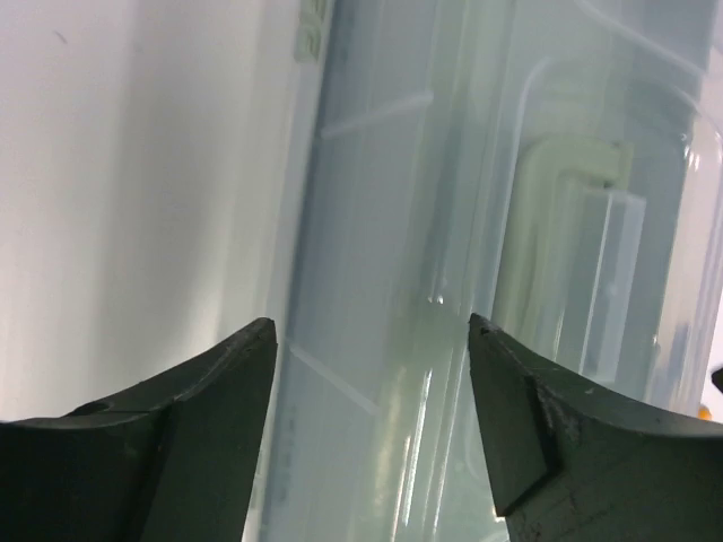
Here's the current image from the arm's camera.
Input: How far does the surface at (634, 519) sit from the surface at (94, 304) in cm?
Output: Around 31.7 cm
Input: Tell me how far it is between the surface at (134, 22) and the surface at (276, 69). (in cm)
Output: Around 9.3 cm
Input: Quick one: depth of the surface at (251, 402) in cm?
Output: Around 12.1 cm
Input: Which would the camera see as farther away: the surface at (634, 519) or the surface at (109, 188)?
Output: The surface at (109, 188)
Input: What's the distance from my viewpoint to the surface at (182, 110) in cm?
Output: Around 29.8 cm
